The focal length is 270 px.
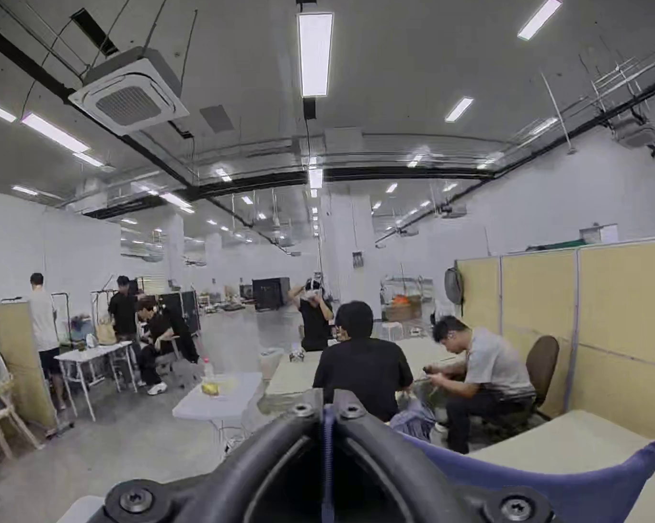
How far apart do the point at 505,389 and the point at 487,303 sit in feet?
4.76

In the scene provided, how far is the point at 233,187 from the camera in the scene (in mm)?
5978

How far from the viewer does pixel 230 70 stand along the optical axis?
4007 millimetres

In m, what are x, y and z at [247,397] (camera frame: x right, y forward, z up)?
(-0.462, 1.398, -0.782)

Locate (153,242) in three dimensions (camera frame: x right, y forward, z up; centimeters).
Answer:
(-469.5, 641.9, 55.6)

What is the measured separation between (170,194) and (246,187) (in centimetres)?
176.5

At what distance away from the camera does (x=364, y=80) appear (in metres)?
4.80

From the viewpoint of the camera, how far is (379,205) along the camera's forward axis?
295.30 inches

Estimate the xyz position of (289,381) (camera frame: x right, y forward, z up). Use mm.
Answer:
(-332, 2171, -1023)

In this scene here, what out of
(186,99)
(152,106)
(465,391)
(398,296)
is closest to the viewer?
(465,391)

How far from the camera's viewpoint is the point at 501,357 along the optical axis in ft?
4.44

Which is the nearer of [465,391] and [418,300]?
[465,391]

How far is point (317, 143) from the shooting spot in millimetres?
7032

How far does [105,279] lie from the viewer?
4468 millimetres

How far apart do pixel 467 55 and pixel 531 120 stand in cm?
346.7

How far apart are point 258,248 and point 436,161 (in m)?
5.40

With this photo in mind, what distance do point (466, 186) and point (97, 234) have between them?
10079 mm

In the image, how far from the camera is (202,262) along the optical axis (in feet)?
24.14

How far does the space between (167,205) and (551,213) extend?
31.301 ft

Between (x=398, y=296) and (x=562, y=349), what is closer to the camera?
(x=562, y=349)

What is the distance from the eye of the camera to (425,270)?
7267 millimetres

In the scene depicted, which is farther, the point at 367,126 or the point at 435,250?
the point at 367,126

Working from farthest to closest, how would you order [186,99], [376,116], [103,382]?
[376,116] > [186,99] > [103,382]
